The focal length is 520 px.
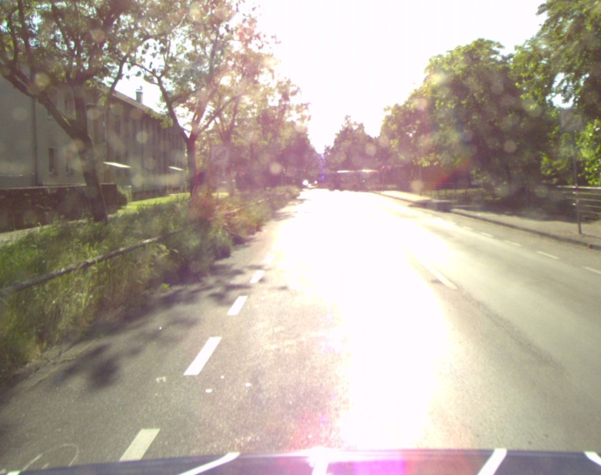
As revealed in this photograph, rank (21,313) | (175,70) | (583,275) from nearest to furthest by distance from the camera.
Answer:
(21,313)
(583,275)
(175,70)

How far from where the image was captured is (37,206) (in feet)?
58.7

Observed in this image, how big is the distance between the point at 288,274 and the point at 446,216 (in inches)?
577

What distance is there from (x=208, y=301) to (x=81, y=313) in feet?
6.38

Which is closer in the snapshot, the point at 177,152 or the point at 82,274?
the point at 82,274

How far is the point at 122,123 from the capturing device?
36040mm

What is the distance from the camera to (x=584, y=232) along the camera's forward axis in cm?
1455

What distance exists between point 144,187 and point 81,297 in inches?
1451

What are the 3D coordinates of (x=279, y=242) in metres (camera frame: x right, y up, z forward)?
(-0.52, -0.10, 14.24)

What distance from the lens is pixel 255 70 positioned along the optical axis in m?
21.4

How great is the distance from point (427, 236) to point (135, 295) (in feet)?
30.0

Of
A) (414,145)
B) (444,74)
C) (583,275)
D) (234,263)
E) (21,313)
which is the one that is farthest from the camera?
(414,145)

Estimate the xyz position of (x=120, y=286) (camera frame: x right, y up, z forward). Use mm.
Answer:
(-2494, -650, 7496)

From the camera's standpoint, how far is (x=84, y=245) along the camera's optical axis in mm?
10122

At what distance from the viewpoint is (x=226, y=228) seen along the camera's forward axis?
14.6 meters

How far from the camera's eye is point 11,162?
24.4 metres

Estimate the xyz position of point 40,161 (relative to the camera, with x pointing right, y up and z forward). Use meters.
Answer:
(-11.92, 3.62, 24.36)

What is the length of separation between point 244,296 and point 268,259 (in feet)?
10.9

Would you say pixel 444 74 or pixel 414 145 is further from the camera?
pixel 414 145

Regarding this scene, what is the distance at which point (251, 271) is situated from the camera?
33.0 feet

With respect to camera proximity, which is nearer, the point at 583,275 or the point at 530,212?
the point at 583,275

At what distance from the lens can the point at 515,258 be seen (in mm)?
11062

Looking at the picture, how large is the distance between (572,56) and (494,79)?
62.8ft
